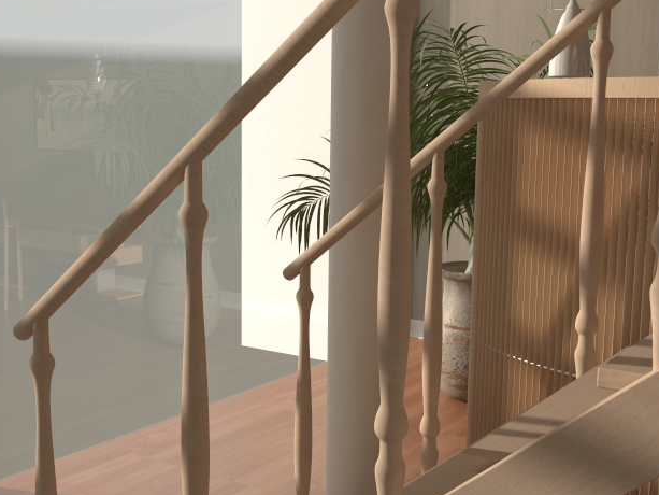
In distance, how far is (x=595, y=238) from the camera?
2.23 m

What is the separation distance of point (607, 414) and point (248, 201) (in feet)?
13.3

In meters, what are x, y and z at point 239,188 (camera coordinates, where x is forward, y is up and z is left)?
(5.13, 0.31, 0.48)

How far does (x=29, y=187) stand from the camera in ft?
13.2

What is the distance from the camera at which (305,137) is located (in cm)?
559

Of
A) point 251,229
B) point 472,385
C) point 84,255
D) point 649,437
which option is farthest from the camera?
point 251,229

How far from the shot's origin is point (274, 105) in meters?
5.32

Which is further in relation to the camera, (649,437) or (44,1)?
(44,1)

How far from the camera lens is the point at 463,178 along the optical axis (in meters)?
4.89

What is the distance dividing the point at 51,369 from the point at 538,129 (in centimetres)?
139

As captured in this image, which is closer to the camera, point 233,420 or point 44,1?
point 44,1

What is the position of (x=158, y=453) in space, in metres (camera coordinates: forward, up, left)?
(4.35, -0.94, 0.78)

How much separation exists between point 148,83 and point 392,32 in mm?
3262

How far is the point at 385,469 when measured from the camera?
151cm

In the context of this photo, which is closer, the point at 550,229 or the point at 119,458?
the point at 550,229

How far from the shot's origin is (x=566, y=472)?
4.35 ft

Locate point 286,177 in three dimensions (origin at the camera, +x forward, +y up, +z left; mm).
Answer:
(5227, 385, 234)

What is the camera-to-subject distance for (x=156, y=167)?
461 cm

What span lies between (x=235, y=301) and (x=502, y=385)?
2632 mm

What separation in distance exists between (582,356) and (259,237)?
10.6 feet

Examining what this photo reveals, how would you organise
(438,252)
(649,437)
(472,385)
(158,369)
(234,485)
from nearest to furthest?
(649,437)
(438,252)
(472,385)
(234,485)
(158,369)

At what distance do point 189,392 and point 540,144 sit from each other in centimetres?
128

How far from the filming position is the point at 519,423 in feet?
5.37
